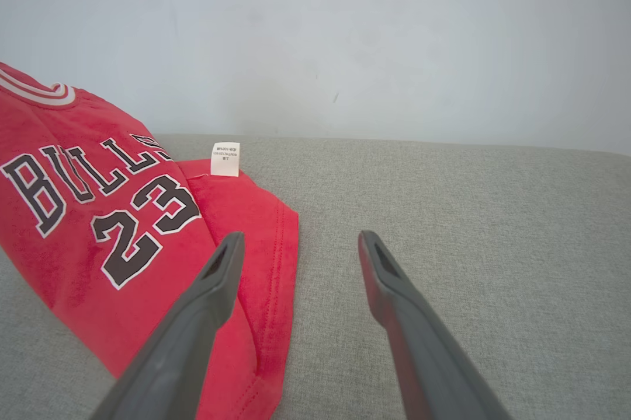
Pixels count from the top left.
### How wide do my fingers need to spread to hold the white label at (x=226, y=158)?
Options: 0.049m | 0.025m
0.025m

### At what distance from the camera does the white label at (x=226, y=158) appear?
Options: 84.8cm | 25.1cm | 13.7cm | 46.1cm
25.1cm

